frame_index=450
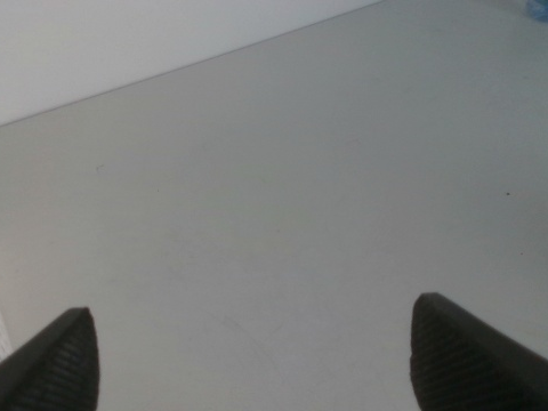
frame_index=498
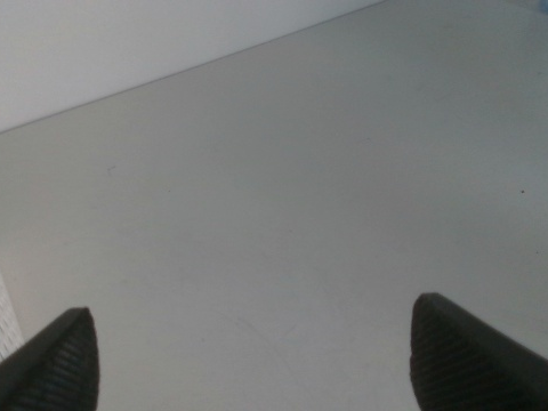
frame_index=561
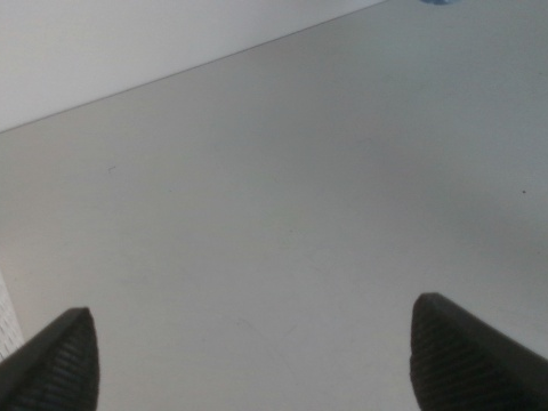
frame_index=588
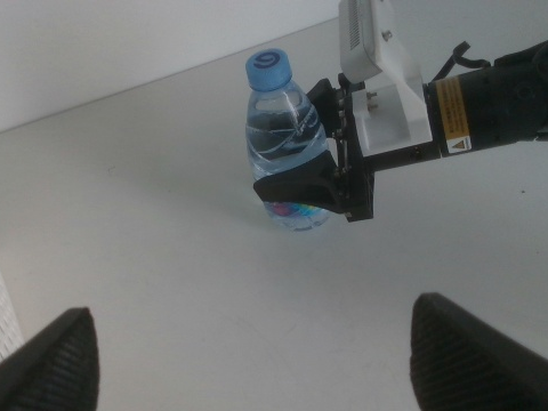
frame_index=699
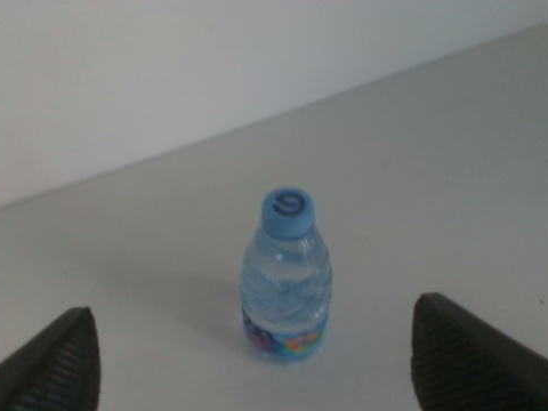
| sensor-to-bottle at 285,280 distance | 0.322 m. |
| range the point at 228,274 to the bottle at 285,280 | 0.151 m. |
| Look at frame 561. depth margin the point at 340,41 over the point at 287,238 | 0.182 m. |
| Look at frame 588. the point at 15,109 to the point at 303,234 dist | 0.353 m. |
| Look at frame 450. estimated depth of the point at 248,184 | 0.512 m. |
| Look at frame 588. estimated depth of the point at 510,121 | 0.344 m. |
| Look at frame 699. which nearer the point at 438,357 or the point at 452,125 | The point at 438,357. |
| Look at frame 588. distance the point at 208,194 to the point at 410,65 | 0.234 m. |
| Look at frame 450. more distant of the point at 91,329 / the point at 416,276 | The point at 416,276. |
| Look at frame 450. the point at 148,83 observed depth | 0.615 m. |
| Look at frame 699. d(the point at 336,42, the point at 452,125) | 0.162 m. |
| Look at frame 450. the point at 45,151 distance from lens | 0.544 m. |
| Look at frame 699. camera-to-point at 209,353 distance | 0.409 m. |
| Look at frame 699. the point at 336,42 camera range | 0.588 m. |
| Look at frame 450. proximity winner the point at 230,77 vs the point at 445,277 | The point at 445,277. |
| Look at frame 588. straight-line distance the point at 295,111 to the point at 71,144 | 0.298 m. |
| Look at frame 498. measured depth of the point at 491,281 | 0.435 m. |
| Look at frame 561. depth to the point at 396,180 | 0.506 m. |
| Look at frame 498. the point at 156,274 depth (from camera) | 0.449 m. |
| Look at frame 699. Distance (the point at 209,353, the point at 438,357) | 0.325 m. |
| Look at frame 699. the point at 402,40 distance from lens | 0.635 m. |
